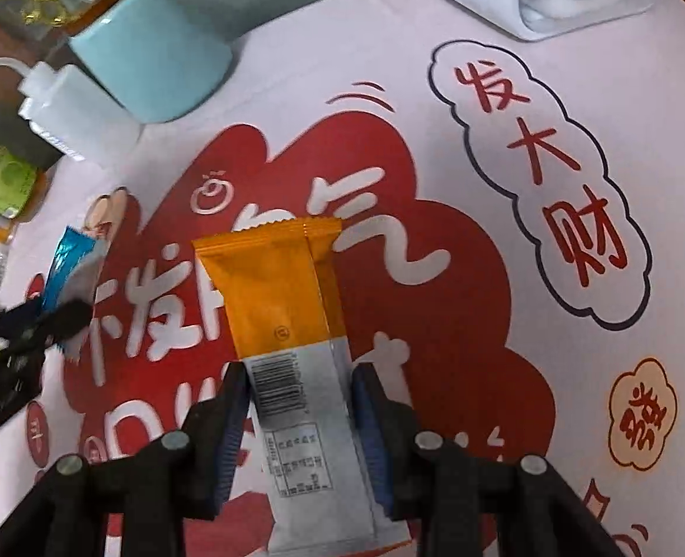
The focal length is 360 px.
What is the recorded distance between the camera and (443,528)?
5.1 cm

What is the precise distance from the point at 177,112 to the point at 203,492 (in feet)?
0.981

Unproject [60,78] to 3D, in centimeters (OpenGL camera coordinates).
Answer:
(-22.4, 16.7, -19.1)

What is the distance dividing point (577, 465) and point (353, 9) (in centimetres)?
37.1

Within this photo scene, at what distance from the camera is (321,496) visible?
0.102 m

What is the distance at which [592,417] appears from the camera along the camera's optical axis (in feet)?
0.435

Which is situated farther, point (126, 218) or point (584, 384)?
point (126, 218)

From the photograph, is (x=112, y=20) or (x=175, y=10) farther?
(x=175, y=10)

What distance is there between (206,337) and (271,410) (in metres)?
0.107

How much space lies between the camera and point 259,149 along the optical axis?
232 millimetres

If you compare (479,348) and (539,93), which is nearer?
(479,348)

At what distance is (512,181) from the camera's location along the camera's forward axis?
17.8 cm

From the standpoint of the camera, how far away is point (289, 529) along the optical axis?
96 millimetres

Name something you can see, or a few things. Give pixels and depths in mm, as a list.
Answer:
- orange snack [293, 344]: 115 mm
- desk [594, 403]: 135 mm

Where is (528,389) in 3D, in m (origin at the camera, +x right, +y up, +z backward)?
(0.088, -0.051, -0.147)

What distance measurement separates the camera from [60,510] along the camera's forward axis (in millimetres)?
42

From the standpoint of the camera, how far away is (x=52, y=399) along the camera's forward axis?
220 mm

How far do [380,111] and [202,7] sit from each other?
9.97 inches
